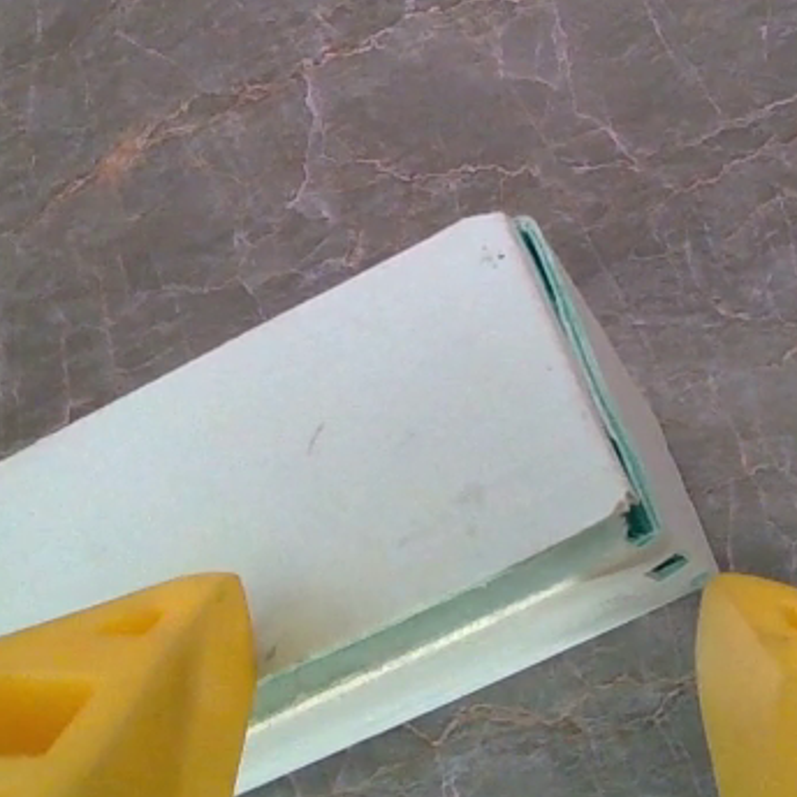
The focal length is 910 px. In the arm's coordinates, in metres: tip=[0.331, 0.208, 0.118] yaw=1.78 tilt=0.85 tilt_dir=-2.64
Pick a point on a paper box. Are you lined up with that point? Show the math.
Paper box: at (302, 471)
Where the gripper would land if lowered straight down: (478, 617)
Gap right in the image ≈ -0.020 m
Gap up in the image ≈ 0.016 m
Image right, in the arm's axes = (cos(yaw), sin(yaw)) = (cos(1.78), sin(1.78)) = (-0.208, 0.978)
Image up, in the arm's axes = (-sin(yaw), cos(yaw)) = (-0.978, -0.208)
Move = gap right × image right + gap up × image up = -0.020 × (-0.208, 0.978) + 0.016 × (-0.978, -0.208) = (-0.011, -0.023) m
Target = tip + move = (0.331, 0.208) + (-0.011, -0.023) = (0.320, 0.185) m
Length of the move = √((-0.011)² + (-0.023)²) = 0.025 m
Lined up (within 0.02 m)? 0.025 ≥ 0.02, so no
